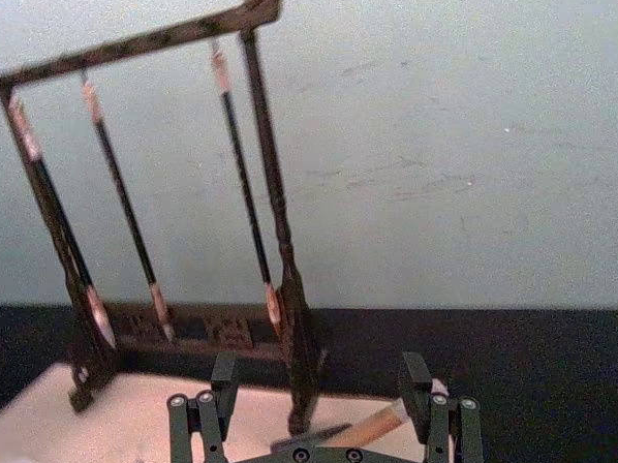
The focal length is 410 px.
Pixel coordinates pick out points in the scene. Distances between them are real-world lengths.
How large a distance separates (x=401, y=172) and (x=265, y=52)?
7.70 inches

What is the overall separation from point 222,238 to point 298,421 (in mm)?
278

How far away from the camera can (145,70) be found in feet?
1.58

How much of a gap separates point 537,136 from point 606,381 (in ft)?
0.75

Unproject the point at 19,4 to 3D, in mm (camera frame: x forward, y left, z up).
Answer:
(490, 355, 278)

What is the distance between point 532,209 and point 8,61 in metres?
0.67

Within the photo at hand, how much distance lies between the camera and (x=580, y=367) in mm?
374

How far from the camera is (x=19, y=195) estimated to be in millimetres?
626

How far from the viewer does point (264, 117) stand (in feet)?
0.97

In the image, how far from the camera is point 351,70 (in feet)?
1.38

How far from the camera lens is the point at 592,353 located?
0.39 m

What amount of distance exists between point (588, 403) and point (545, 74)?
289mm

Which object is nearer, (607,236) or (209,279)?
(607,236)

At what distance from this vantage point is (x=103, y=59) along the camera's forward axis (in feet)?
1.03

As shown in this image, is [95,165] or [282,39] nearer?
[282,39]

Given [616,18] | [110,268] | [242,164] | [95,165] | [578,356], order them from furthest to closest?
1. [110,268]
2. [95,165]
3. [578,356]
4. [616,18]
5. [242,164]

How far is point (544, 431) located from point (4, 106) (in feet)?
1.76

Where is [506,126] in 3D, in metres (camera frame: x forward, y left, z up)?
(0.402, -0.194, 0.103)

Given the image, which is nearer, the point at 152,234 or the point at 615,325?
the point at 615,325

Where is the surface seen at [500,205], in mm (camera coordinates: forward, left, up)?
(434, -203, 28)

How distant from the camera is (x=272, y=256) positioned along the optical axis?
542mm

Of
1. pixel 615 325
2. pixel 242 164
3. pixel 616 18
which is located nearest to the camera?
pixel 242 164

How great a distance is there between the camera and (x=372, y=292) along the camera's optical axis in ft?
1.71
